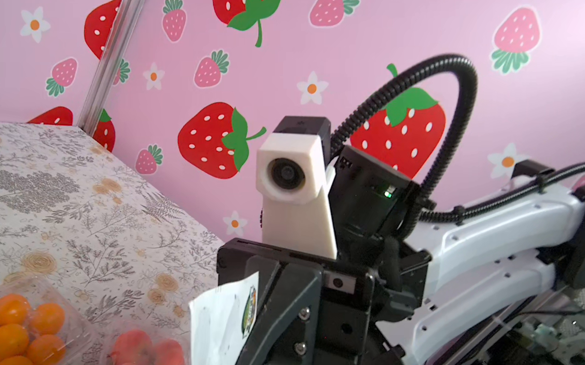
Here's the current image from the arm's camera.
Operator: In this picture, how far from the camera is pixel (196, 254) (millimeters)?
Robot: 570 millimeters
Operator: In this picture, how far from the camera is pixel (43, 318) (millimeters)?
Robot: 248 millimeters
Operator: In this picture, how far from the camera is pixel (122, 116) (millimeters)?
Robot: 769 millimeters
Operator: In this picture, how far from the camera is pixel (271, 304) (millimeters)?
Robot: 153 millimeters
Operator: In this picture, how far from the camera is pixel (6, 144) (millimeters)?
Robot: 478 millimeters
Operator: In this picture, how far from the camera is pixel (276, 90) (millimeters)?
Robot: 694 millimeters
